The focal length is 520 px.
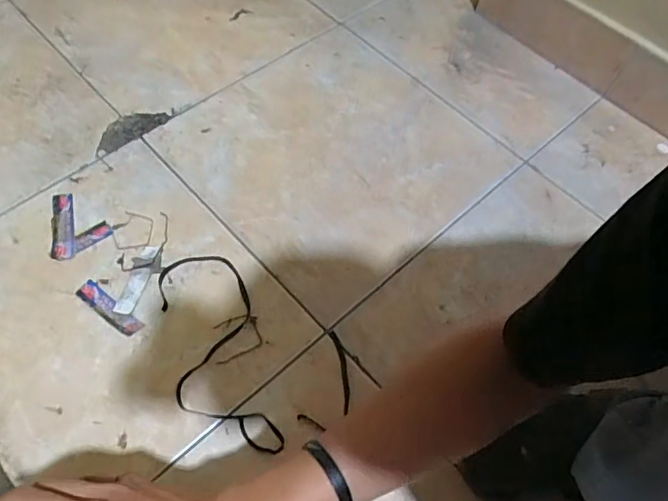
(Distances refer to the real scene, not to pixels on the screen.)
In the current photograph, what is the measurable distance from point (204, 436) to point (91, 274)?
0.24 m

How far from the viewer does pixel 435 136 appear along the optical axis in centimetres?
78.7

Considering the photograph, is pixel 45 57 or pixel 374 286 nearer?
pixel 374 286

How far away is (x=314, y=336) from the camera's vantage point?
2.030 feet

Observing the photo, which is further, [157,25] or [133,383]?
[157,25]

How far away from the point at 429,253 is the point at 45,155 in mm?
550

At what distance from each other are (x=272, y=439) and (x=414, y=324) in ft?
0.69

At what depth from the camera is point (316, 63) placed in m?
0.84

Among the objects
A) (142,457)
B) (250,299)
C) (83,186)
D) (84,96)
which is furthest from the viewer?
(84,96)

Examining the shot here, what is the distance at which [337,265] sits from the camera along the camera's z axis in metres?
0.66

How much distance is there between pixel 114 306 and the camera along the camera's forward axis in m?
0.62

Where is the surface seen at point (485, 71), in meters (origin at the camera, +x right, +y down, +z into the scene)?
(0.254, -0.299, 0.867)

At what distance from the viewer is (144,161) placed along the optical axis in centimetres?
73.3

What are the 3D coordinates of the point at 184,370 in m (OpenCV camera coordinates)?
(-0.168, 0.134, 0.584)

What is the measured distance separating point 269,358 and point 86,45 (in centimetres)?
61.2

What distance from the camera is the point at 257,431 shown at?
0.56 meters

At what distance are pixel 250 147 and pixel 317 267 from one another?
219 mm

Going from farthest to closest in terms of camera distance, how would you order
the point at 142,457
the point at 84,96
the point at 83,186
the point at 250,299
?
1. the point at 84,96
2. the point at 83,186
3. the point at 250,299
4. the point at 142,457

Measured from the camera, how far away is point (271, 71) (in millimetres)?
842

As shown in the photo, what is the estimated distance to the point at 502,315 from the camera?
0.62 m

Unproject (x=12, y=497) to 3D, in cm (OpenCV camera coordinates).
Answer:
(-19.0, 14.6, 30.7)

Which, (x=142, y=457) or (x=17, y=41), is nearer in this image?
(x=142, y=457)

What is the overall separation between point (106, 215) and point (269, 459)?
0.37 meters
